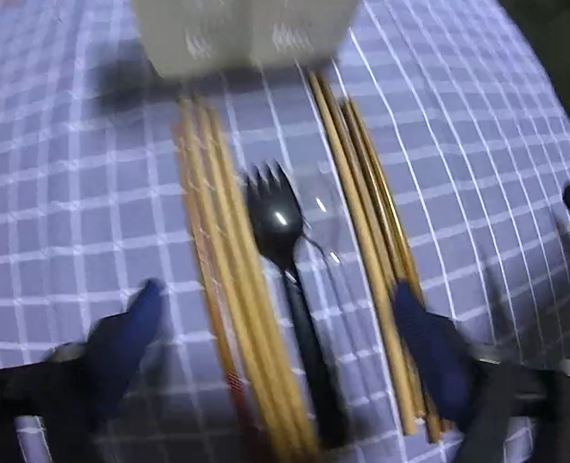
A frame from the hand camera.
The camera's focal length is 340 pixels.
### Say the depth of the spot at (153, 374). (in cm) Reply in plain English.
From where the picture was taken, the spot at (153, 374) is about 18.5 centimetres away.

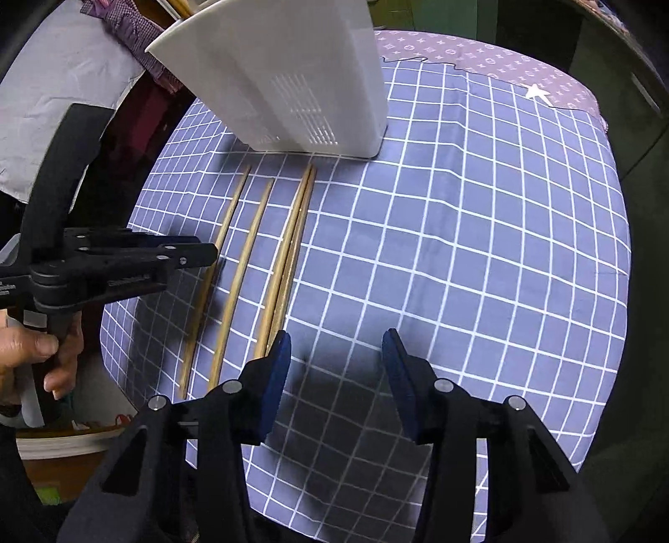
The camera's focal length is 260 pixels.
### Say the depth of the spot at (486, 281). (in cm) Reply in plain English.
From where the picture was taken, the spot at (486, 281) is about 15.0 centimetres away.

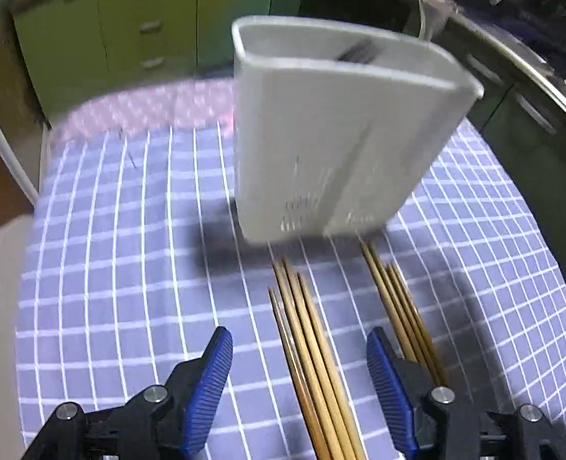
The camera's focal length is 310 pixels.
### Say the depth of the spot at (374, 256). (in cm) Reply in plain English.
From where the picture was taken, the spot at (374, 256) is about 25.9 centimetres away.

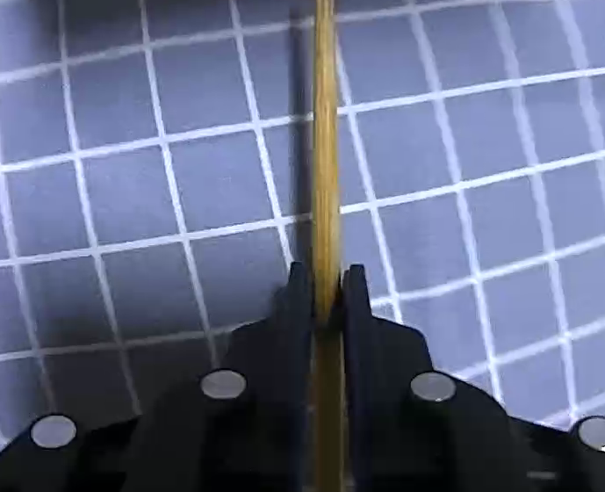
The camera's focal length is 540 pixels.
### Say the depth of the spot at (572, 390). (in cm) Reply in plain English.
From where the picture was taken, the spot at (572, 390) is about 15.9 centimetres away.

